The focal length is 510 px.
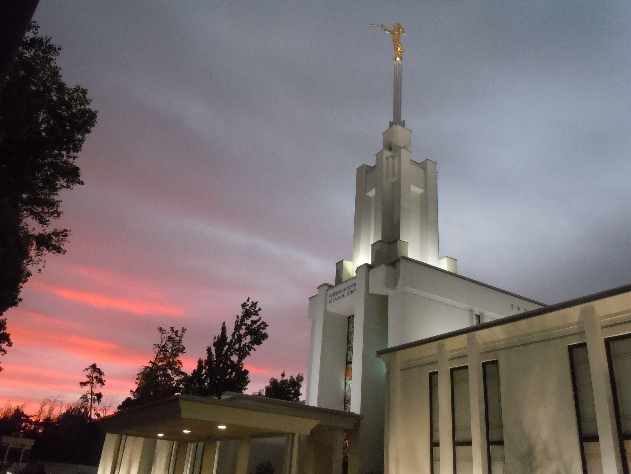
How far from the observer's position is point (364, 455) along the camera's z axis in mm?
22016

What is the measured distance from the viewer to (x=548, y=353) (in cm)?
1425

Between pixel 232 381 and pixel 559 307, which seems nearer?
pixel 559 307

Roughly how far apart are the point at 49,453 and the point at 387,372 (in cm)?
3859

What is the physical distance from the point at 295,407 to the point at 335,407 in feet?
29.0

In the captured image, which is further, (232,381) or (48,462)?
(48,462)

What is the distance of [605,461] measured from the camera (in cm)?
1184

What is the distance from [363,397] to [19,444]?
2912 cm

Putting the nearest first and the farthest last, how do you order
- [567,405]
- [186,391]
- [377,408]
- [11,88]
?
1. [567,405]
2. [11,88]
3. [377,408]
4. [186,391]

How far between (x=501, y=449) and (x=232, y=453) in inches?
536

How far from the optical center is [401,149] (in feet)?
109

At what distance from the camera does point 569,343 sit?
13828 millimetres

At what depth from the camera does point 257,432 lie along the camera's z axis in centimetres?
1731

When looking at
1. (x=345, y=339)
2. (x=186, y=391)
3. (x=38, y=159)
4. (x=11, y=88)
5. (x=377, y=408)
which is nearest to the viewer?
(x=11, y=88)

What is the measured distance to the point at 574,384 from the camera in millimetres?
13391

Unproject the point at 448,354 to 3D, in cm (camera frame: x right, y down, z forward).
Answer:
(452, 399, 1750)

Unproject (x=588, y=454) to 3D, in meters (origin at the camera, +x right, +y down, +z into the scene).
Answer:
(6.74, 5.36, 12.64)

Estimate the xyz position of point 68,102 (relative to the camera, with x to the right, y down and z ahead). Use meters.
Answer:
(-9.38, -5.08, 19.45)

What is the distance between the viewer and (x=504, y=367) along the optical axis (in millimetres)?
15375

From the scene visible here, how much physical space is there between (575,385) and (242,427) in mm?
9727

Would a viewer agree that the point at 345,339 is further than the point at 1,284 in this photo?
Yes

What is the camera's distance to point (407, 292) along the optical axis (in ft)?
84.7

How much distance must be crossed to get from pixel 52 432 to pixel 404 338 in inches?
1504
